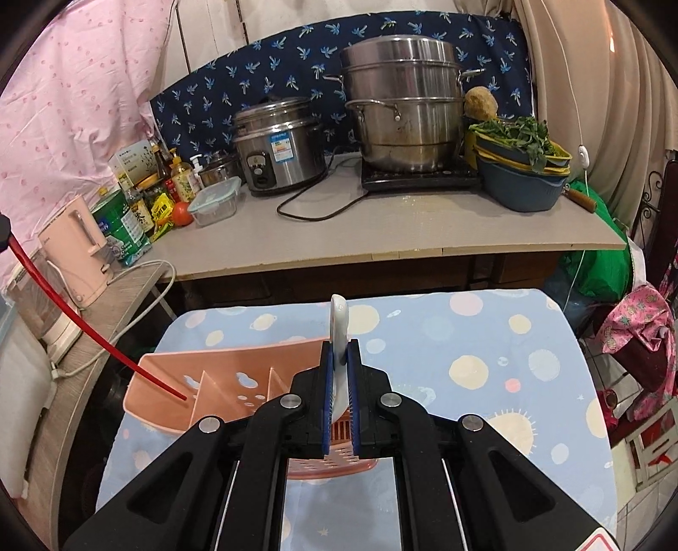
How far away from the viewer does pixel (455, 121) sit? Roughly 46.0 centimetres.
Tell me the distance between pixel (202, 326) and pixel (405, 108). Roughly 56.1 centimetres.
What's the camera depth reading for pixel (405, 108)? Roughly 42.4 centimetres.
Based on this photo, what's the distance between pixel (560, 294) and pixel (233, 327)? Roughly 88.1 centimetres.
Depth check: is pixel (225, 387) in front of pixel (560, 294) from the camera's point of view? Yep.
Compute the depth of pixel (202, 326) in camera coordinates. Roughly 40.9 centimetres.
